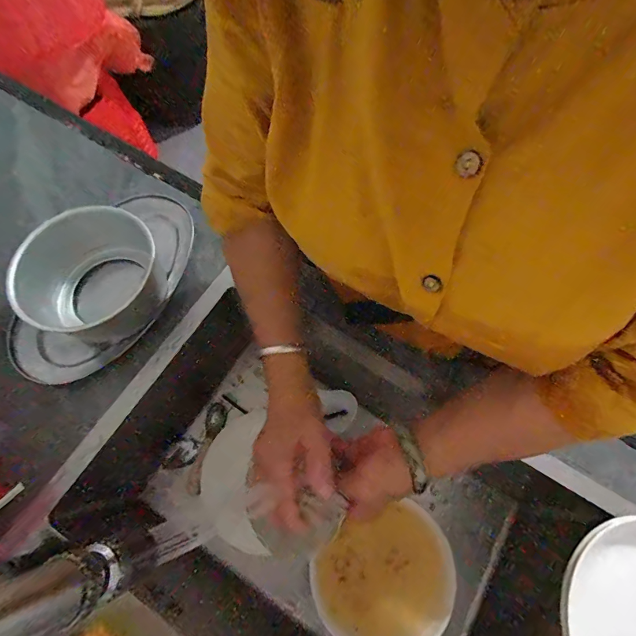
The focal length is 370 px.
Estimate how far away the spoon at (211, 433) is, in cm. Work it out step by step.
Opposite edges: (220, 401), (193, 495)
True size parallel to the image plane ≈ 16.0 cm
Size in the image = √((220 − 193)² + (495 − 401)²) = 98 px
Distance from the camera = focal length × true size / size in the image = 370 × 16.0 / 98 = 60.4 cm
